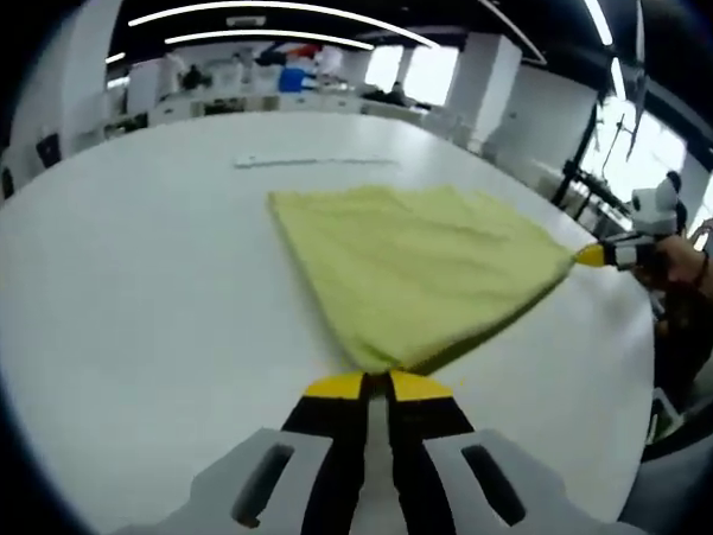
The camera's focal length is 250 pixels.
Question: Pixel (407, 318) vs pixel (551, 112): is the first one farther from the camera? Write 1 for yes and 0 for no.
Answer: 0

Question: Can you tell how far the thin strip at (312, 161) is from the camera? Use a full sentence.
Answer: The camera sees the thin strip at (312, 161) at a depth of 36.4 cm.

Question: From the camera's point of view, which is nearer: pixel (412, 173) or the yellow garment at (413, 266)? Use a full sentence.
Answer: Of the yellow garment at (413, 266) and pixel (412, 173), the one nearer the lens is the yellow garment at (413, 266).

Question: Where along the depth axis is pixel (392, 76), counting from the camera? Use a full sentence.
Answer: The distance from the camera to pixel (392, 76) is 479.0 cm.

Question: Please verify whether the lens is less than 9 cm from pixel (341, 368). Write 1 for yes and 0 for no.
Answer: 0

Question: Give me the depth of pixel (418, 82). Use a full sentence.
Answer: Looking through the camera, pixel (418, 82) is about 459.1 cm away.

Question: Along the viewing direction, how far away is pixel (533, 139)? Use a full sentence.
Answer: Pixel (533, 139) sits 327.7 cm from the camera.

